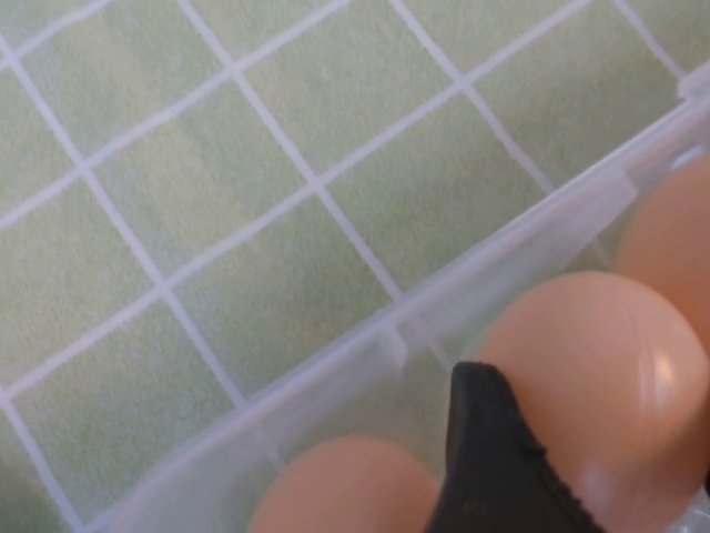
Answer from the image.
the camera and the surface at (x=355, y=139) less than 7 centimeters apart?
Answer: no
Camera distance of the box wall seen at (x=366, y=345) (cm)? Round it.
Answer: 16 centimeters
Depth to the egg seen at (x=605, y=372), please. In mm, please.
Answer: 106 millimeters
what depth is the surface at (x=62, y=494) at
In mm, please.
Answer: 165 millimeters
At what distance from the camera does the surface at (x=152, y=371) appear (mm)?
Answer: 169 millimeters
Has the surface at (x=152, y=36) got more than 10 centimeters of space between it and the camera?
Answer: yes
